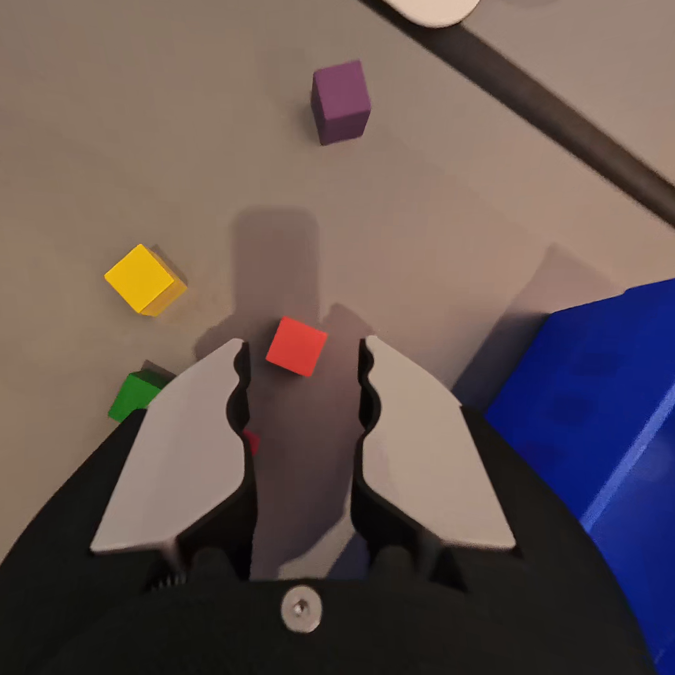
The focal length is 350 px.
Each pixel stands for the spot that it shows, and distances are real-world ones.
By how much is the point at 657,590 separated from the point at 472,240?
252mm

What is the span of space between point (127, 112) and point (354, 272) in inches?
6.09

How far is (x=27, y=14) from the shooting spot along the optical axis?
0.621 ft

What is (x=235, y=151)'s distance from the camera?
0.205 m

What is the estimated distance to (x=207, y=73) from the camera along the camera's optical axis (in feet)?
0.667

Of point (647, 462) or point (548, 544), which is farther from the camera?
point (647, 462)

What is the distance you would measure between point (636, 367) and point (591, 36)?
0.700 ft

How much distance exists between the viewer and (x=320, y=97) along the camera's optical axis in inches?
7.38

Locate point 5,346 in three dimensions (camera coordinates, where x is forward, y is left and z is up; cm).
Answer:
(18.3, 18.9, -0.5)

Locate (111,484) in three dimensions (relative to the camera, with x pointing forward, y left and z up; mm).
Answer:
(67, 47, -30)

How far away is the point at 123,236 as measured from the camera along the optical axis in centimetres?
19.4

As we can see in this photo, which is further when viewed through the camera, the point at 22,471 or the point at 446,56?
the point at 446,56

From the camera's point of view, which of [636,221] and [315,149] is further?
[636,221]

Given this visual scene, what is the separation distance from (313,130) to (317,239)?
0.061 m

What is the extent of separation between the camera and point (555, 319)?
22.0cm

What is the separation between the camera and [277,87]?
20.9 centimetres

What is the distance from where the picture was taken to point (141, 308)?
17.2 cm
